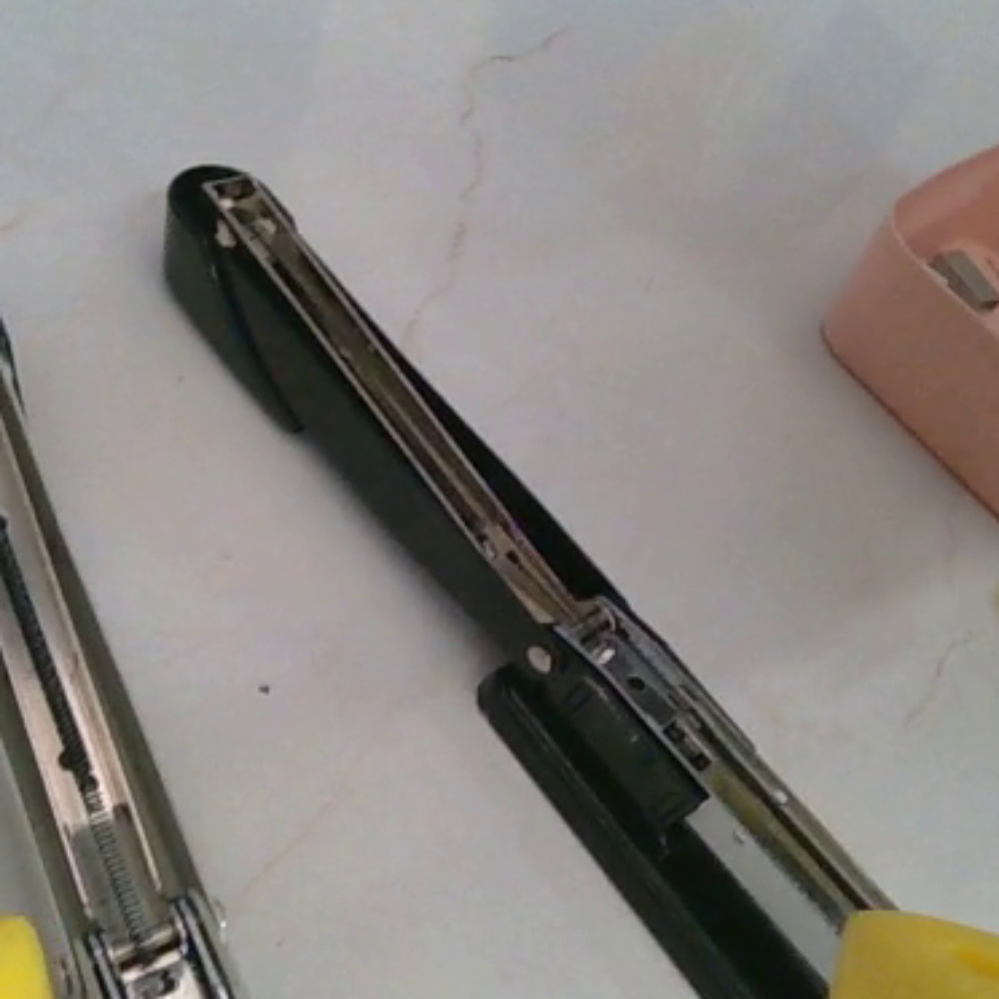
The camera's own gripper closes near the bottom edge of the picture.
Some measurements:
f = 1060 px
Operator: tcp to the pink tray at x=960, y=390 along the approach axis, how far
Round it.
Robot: roughly 22 centimeters
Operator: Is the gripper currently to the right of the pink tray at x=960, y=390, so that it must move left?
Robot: nope
